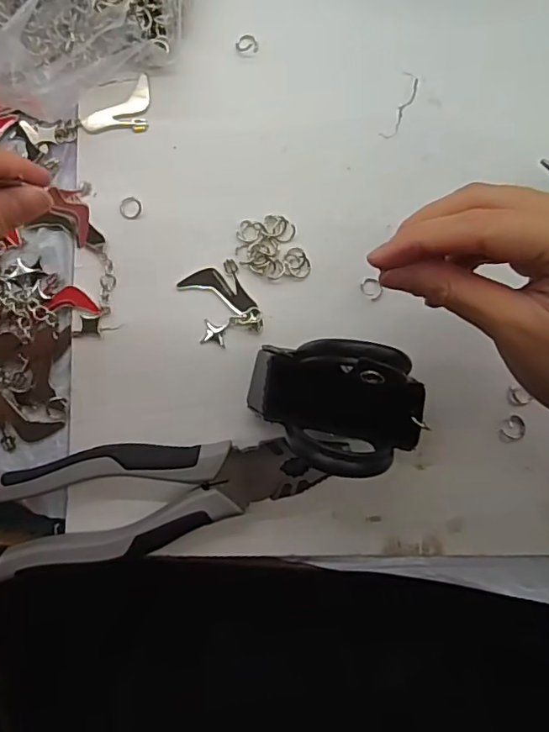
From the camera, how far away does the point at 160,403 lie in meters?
0.297

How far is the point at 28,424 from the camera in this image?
29.1 cm

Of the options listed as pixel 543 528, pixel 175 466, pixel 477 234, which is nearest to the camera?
pixel 477 234

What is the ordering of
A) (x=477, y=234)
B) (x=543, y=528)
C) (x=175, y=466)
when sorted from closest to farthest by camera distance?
(x=477, y=234) → (x=175, y=466) → (x=543, y=528)

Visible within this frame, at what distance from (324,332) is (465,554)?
0.136 metres

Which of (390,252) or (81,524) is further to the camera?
(81,524)

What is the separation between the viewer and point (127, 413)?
29.5 centimetres

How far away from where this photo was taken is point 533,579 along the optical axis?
11.96 inches

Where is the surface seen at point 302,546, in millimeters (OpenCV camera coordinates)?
(13, 93, 303)

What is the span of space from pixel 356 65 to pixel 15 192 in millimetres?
215

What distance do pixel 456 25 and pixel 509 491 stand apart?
269 millimetres

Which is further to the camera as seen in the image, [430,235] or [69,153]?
[69,153]

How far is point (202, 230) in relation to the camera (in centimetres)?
29.6

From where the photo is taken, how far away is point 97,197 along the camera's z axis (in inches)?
11.39

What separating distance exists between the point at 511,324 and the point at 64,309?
22.1 cm

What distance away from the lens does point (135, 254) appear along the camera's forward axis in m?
0.292

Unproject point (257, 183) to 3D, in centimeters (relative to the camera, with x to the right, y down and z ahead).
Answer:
(-1.0, -10.5, 29.8)

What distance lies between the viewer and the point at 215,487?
0.933 feet

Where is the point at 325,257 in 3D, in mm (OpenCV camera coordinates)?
(28, -62, 303)

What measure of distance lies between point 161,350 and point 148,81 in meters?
0.156

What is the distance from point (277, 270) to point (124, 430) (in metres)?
0.122

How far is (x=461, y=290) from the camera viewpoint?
21.8cm

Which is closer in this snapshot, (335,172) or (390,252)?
(390,252)
